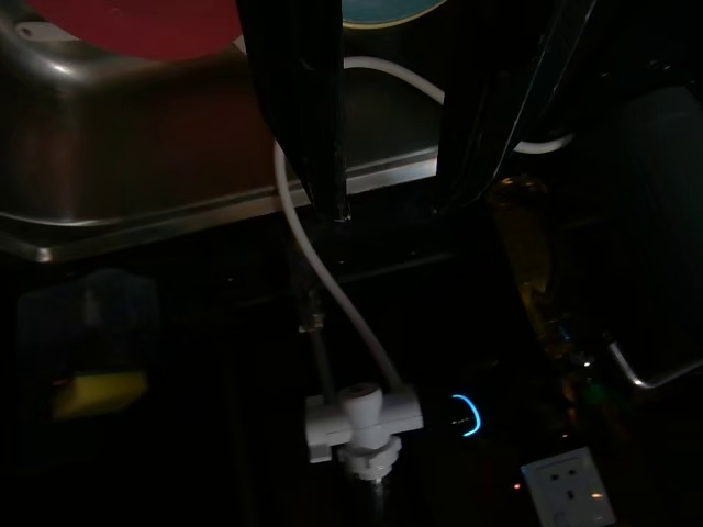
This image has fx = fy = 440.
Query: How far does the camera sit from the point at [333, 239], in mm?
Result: Depth: 537 millimeters.
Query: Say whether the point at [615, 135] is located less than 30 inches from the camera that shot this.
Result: yes
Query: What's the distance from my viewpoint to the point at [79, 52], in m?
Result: I'd estimate 0.443 meters.
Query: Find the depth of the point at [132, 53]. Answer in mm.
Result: 446 millimeters.
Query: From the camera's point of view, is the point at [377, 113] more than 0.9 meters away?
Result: no
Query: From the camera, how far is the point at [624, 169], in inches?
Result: It's 15.4 inches away.
